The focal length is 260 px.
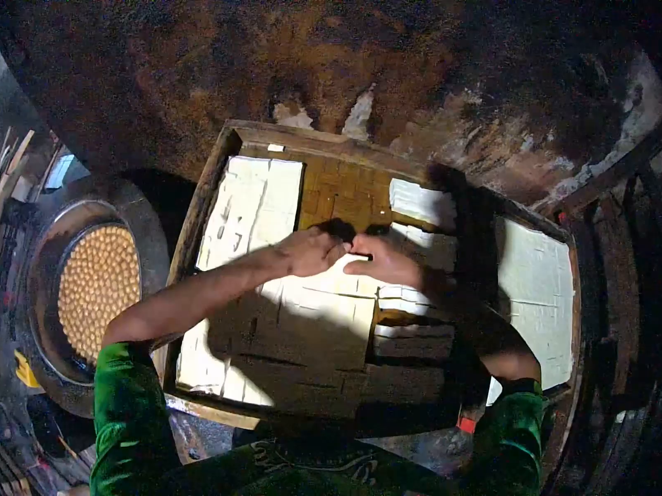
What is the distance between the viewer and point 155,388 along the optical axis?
20.7 centimetres

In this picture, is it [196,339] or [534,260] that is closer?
[196,339]

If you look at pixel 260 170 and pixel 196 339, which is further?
pixel 260 170

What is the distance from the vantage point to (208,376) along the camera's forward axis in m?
0.371

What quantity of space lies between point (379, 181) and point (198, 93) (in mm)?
732

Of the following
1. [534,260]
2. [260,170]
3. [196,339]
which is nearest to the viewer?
[196,339]

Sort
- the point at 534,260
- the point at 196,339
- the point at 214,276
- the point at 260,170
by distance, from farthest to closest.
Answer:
the point at 534,260 → the point at 260,170 → the point at 196,339 → the point at 214,276

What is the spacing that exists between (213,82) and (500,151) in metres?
1.097

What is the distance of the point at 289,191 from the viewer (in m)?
0.498

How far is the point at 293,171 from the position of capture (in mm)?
512

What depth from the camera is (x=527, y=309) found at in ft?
1.828

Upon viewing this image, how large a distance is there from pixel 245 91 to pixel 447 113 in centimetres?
66.6

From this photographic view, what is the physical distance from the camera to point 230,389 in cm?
37.3

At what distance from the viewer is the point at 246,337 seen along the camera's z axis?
15.98 inches

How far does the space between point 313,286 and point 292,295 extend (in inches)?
1.64

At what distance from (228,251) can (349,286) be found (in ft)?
0.763

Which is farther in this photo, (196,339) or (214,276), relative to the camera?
(196,339)

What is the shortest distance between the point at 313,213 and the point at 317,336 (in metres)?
0.238

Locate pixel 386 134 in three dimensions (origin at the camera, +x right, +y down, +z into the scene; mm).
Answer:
(206, -410, 846)

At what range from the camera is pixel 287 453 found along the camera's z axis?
0.366 metres

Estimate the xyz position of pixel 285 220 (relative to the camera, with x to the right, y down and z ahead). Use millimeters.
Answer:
(-86, -53, 478)

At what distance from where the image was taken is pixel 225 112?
2.478 feet

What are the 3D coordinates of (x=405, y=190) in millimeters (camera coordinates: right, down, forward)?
(168, -126, 540)
